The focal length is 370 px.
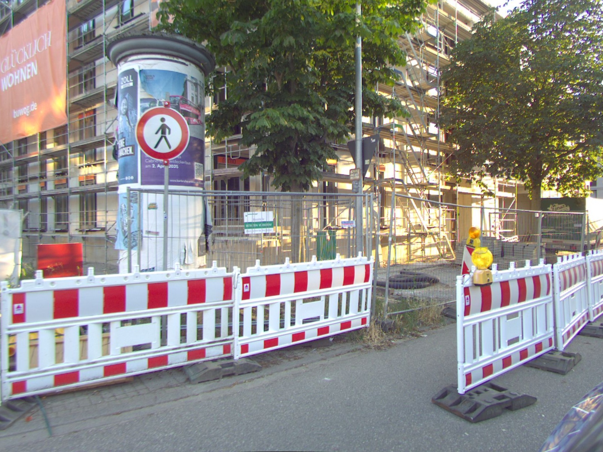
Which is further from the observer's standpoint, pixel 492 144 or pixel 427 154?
pixel 427 154

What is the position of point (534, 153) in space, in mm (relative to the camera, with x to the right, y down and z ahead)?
(8074, -2435, 13337)

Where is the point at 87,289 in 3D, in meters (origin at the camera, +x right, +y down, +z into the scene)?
(-4.94, 1.40, 8.41)

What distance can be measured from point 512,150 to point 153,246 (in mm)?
13116

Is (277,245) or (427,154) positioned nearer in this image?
(277,245)

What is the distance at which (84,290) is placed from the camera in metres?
8.23

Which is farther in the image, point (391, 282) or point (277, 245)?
point (277, 245)

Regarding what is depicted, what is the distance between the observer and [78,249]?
9713mm

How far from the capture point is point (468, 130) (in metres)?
16.3

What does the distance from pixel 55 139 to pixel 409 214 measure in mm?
18781

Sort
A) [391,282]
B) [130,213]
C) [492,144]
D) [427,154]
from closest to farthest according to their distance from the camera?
[130,213], [391,282], [492,144], [427,154]

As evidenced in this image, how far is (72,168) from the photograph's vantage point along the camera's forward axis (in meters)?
18.9

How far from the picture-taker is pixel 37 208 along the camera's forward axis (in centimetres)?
2094

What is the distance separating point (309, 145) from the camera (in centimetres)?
740

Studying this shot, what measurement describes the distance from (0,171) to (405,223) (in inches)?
1026

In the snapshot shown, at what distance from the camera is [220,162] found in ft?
45.2

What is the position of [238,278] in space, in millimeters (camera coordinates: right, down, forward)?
(-2093, 1678, 12330)

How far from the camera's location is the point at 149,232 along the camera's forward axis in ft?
15.6

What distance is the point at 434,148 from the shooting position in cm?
1949

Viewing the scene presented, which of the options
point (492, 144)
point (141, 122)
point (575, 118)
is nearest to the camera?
point (141, 122)

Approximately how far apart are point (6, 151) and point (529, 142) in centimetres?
3105

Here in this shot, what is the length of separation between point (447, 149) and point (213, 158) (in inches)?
485

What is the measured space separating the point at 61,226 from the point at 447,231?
2048cm
